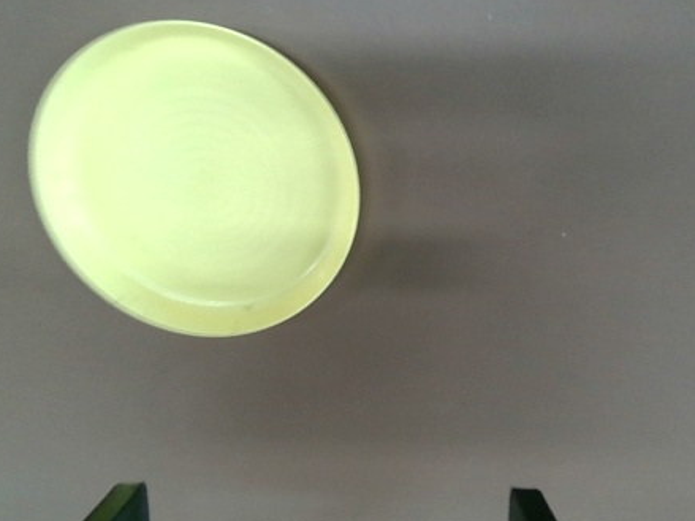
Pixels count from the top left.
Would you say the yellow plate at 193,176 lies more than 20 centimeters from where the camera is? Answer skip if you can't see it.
yep

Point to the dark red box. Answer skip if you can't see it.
skip

